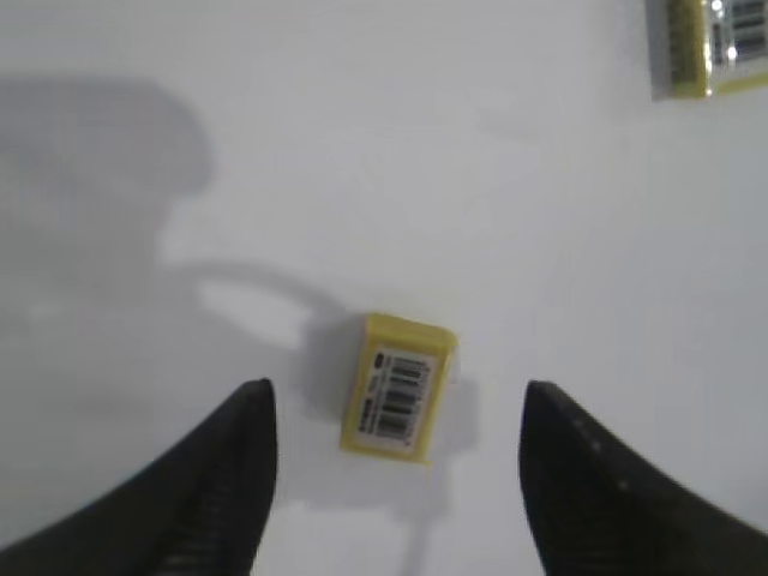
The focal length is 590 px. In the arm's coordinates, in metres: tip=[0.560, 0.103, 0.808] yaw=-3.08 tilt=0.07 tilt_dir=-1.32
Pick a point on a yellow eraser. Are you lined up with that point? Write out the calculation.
Yellow eraser: pixel (396, 387)
Going straight down, the gripper lands at: (397, 388)
Error right in the picture ~ 0.000 m
Error up in the picture ~ 0.001 m
Picture right, in the arm's axes = (cos(yaw), sin(yaw)) = (cos(-3.08), sin(-3.08)) = (-0.998, -0.062)
Picture up, in the arm's axes = (-sin(yaw), cos(yaw)) = (0.062, -0.998)
Move = error right * picture right + error up * picture up = 0.000 * (-0.998, -0.062) + 0.001 * (0.062, -0.998) = (0.000, -0.001) m
Goal = tip + move = (0.560, 0.103) + (0.000, -0.001) = (0.560, 0.102) m
Distance to move = sqrt(0.000**2 + (-0.001)**2) = 0.001 m
Lined up (within 0.02 m)? 0.001 < 0.02, so yes
